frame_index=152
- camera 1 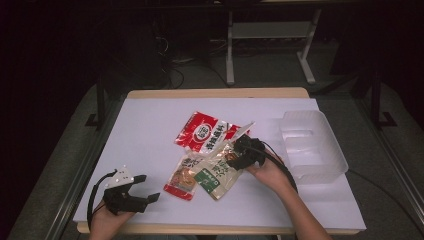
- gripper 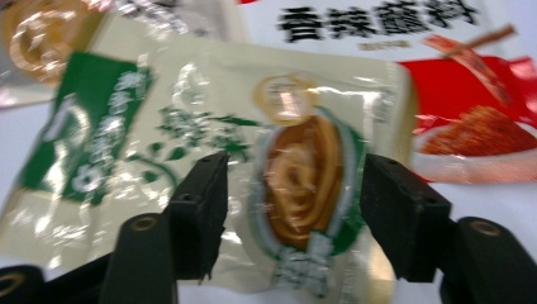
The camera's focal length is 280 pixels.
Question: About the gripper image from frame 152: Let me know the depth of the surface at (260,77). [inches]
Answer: 5.5 in

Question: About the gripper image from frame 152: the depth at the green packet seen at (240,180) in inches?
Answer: 4.8 in

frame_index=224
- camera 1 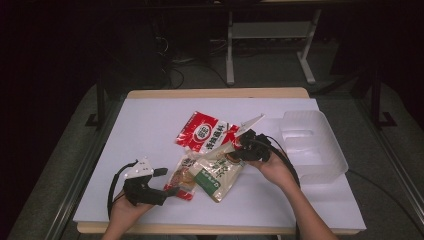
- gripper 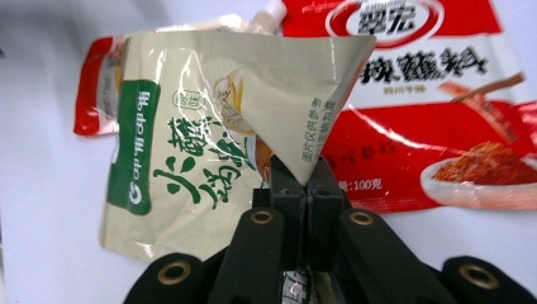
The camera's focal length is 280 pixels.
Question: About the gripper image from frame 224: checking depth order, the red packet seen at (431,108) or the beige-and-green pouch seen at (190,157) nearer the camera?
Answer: The beige-and-green pouch

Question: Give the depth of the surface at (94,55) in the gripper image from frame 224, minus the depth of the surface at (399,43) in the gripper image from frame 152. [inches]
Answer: 3.0 in

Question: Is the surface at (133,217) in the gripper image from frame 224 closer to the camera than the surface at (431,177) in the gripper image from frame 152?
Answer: No

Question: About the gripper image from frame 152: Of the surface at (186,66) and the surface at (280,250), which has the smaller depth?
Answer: The surface at (280,250)

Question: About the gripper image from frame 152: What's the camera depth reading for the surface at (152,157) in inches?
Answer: 5.1 in

